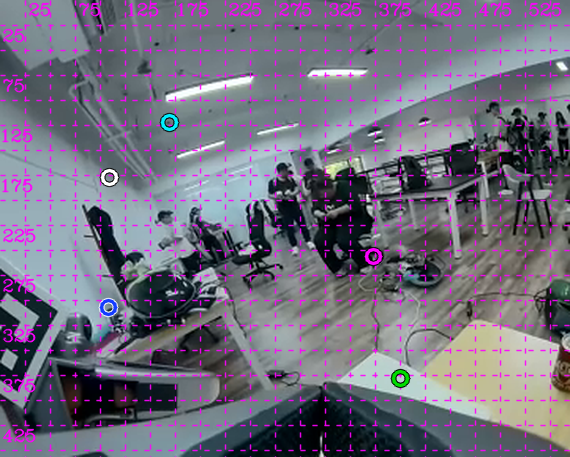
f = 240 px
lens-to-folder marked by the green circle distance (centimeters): 32
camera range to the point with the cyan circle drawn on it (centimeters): 521
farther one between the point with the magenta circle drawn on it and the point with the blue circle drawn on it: point with the magenta circle drawn on it
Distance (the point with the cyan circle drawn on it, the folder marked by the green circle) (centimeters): 626
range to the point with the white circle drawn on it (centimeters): 370
